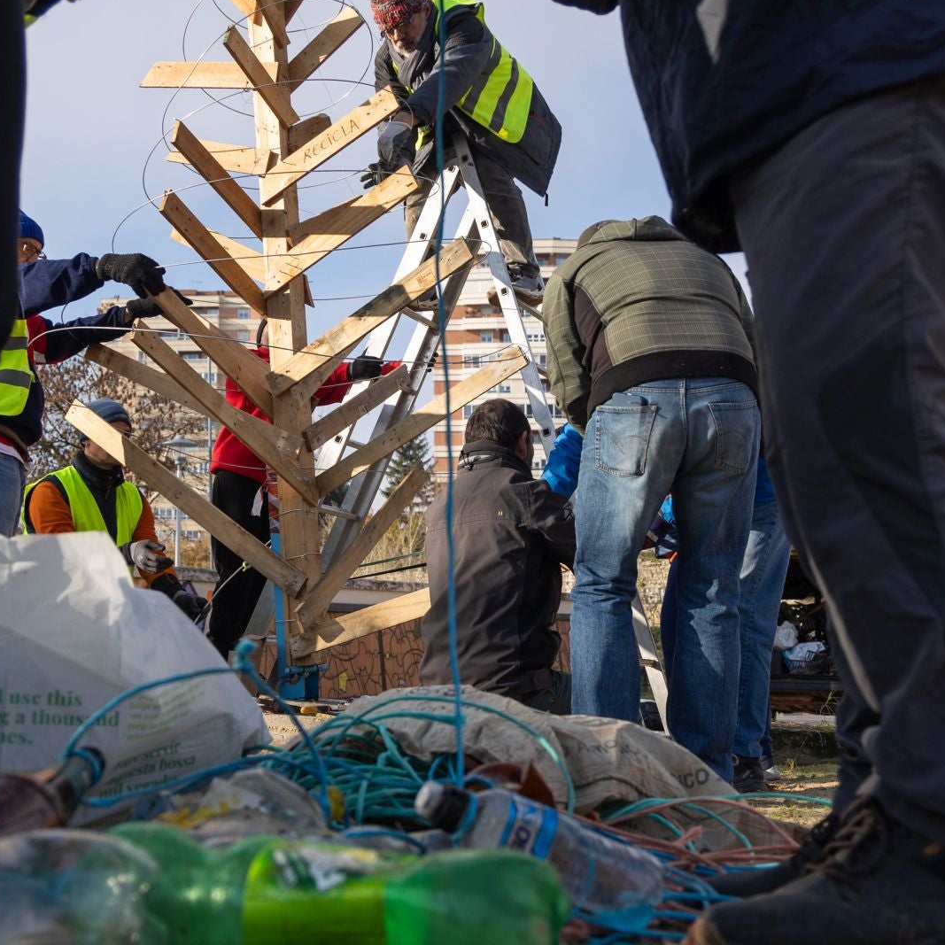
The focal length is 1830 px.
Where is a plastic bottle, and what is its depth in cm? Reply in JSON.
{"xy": [551, 841], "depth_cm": 175.4}
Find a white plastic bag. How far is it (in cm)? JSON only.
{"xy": [81, 662], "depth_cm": 205.1}
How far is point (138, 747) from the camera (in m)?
1.984
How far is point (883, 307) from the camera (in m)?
1.730
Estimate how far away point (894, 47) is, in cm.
176.9
